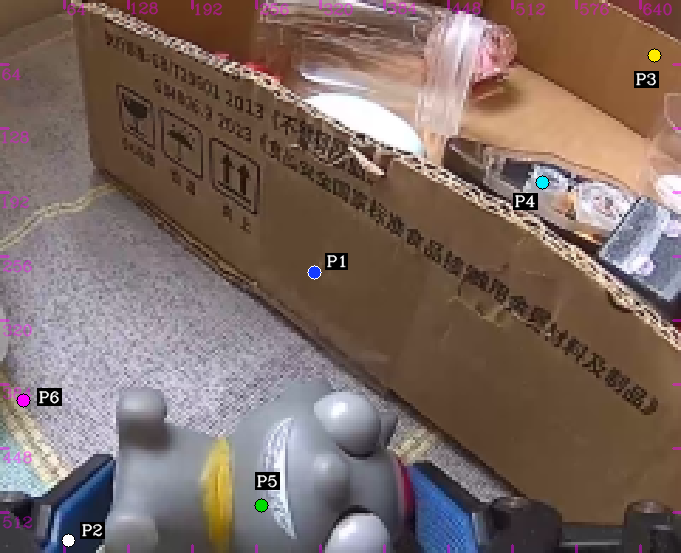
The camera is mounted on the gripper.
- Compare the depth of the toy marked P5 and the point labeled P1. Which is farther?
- the point labeled P1
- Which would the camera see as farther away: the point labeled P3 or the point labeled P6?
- the point labeled P3
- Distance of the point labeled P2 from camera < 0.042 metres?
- no
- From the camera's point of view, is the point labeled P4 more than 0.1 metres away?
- yes
